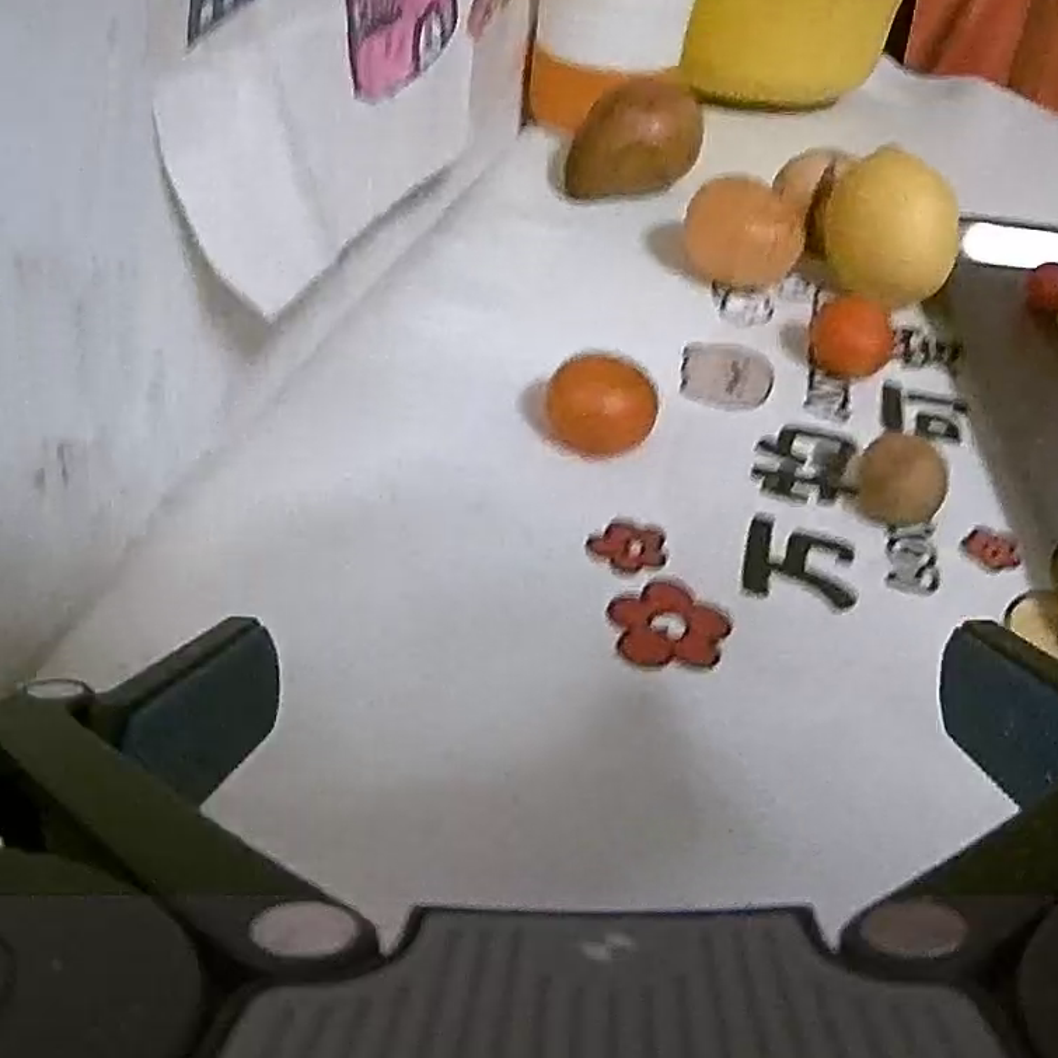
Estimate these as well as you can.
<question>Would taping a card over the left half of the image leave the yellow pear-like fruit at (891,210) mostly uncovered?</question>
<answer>yes</answer>
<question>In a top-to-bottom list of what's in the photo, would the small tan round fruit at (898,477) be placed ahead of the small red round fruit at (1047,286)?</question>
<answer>no</answer>
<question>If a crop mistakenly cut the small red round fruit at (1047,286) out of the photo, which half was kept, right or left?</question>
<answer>left</answer>
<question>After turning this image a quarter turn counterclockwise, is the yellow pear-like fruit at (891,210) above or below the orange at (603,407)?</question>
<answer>above</answer>
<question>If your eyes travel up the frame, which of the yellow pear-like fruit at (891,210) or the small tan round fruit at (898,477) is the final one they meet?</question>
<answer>the yellow pear-like fruit</answer>
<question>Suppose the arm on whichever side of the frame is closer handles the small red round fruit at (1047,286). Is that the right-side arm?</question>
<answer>yes</answer>
